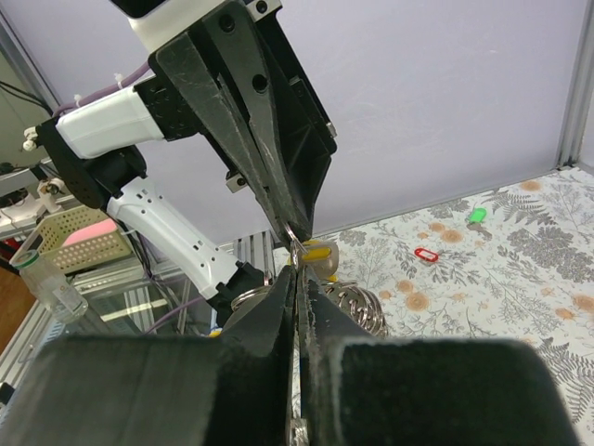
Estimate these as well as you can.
- What distance separates the point at <21, 193> from the camera (centimeters)?
- about 118.9 centimetres
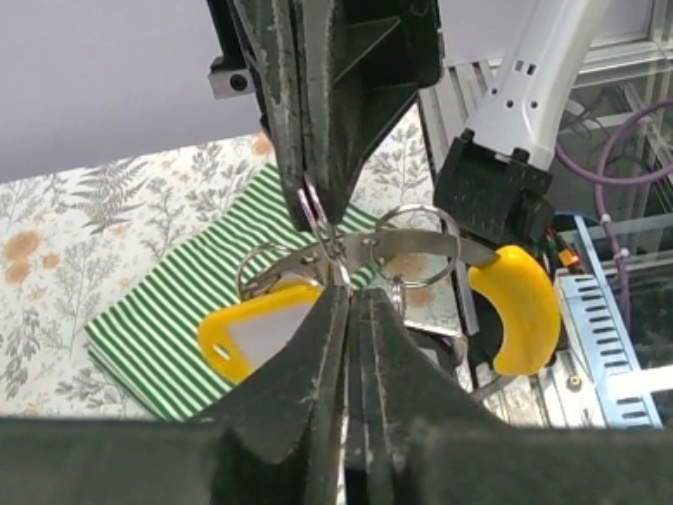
- What distance separates the point at <642, 407> from the camera (centimeters)?
- about 51.7 centimetres
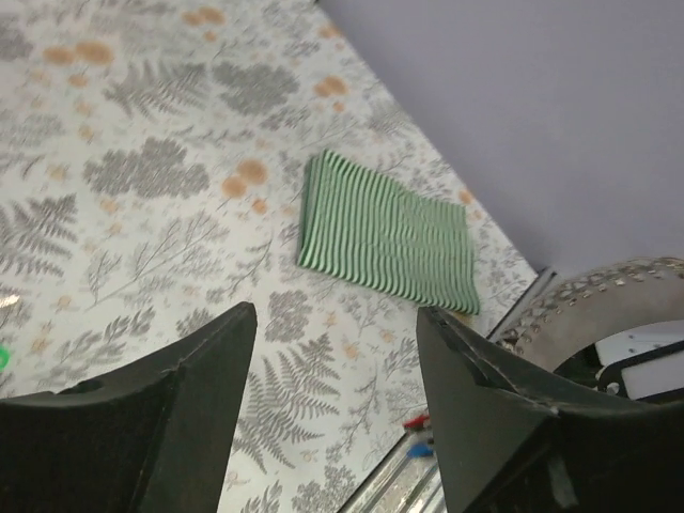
- What distance separates the point at <512, 204> from the camera (centimeters)?
- about 78.0 centimetres
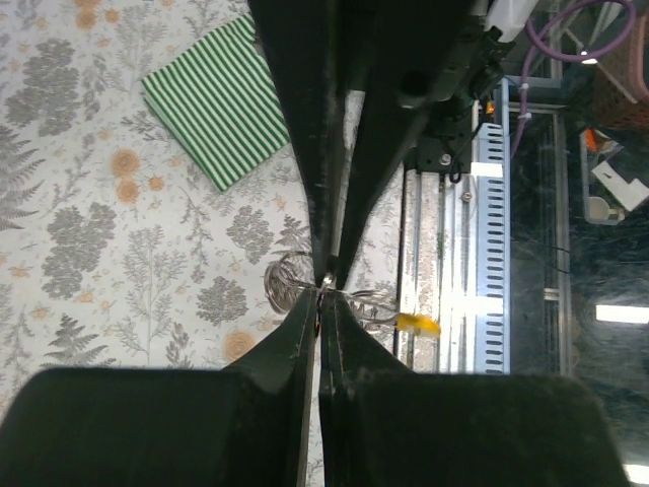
- What distance separates the point at <434, 175> from the camera (centimeters)?
- about 50.4 centimetres
